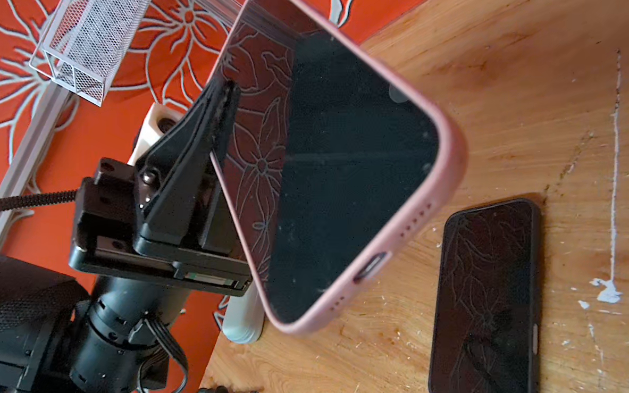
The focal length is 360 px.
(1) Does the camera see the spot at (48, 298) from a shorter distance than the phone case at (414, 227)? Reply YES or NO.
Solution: NO
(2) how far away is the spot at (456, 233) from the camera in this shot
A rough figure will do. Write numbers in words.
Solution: Three hundred thirty-one millimetres
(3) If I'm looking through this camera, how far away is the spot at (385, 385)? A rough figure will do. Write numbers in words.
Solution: Three hundred twenty-eight millimetres
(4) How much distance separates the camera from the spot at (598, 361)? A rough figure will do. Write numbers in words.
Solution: Two hundred twenty-five millimetres
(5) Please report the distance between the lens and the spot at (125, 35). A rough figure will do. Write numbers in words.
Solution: Five hundred forty-two millimetres
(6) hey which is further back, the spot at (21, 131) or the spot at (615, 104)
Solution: The spot at (21, 131)
